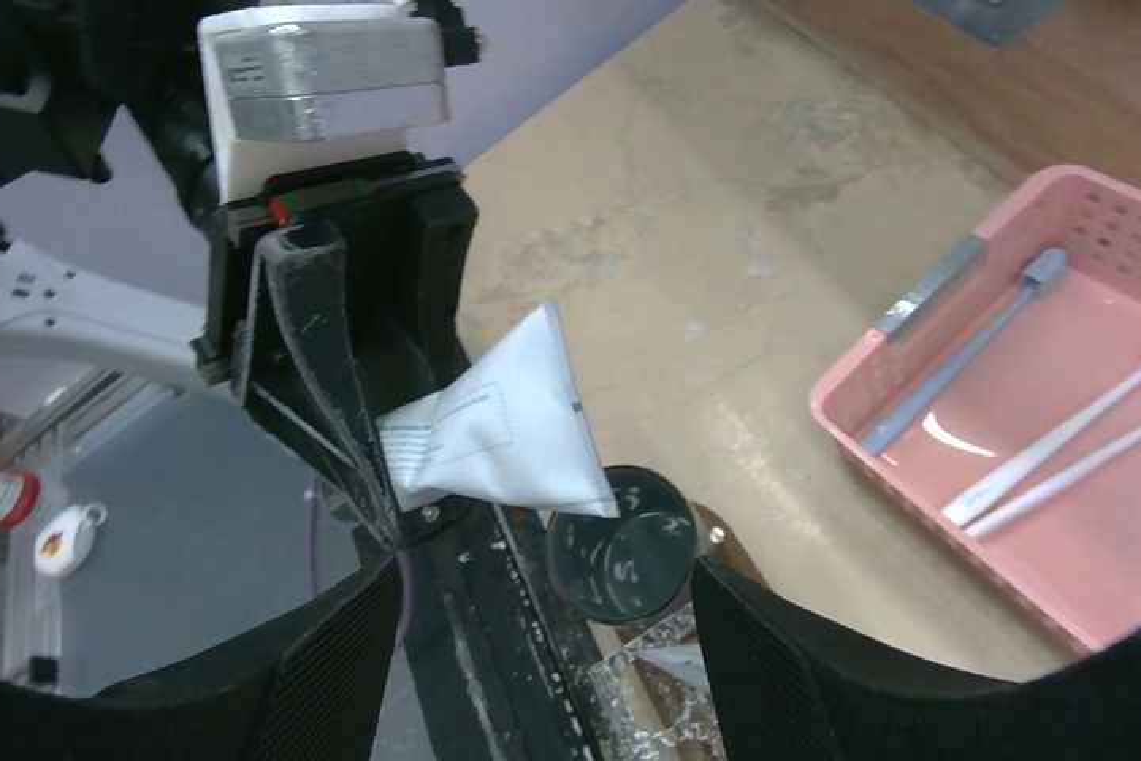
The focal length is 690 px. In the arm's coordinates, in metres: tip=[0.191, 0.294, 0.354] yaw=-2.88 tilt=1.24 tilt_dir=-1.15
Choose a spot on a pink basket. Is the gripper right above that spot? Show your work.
Pink basket: at (1102, 562)
Where the gripper would land: (781, 675)
Gap right in the picture ≈ 0.183 m
Gap up in the picture ≈ 0.049 m
Picture right, in the arm's axes = (cos(yaw), sin(yaw)) = (cos(-2.88), sin(-2.88)) = (-0.966, -0.259)
Picture up, in the arm's axes = (-sin(yaw), cos(yaw)) = (0.259, -0.966)
Move = gap right × picture right + gap up × picture up = 0.183 × (-0.966, -0.259) + 0.049 × (0.259, -0.966) = (-0.164, -0.095) m
Goal = tip + move = (0.191, 0.294) + (-0.164, -0.095) = (0.027, 0.199) m
Length of the move = √((-0.164)² + (-0.095)²) = 0.190 m
Lined up (within 0.02 m)? 0.190 ≥ 0.02, so no
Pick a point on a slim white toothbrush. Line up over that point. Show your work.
Slim white toothbrush: at (1022, 463)
Where the gripper would land: (781, 675)
Gap right in the picture ≈ 0.160 m
Gap up in the picture ≈ 0.109 m
Picture right, in the arm's axes = (cos(yaw), sin(yaw)) = (cos(-2.88), sin(-2.88)) = (-0.966, -0.259)
Picture up, in the arm's axes = (-sin(yaw), cos(yaw)) = (0.259, -0.966)
Move = gap right × picture right + gap up × picture up = 0.160 × (-0.966, -0.259) + 0.109 × (0.259, -0.966) = (-0.126, -0.147) m
Goal = tip + move = (0.191, 0.294) + (-0.126, -0.147) = (0.065, 0.147) m
Length of the move = √((-0.126)² + (-0.147)²) = 0.194 m
Lined up before moving (within 0.02 m)? 0.194 ≥ 0.02, so no
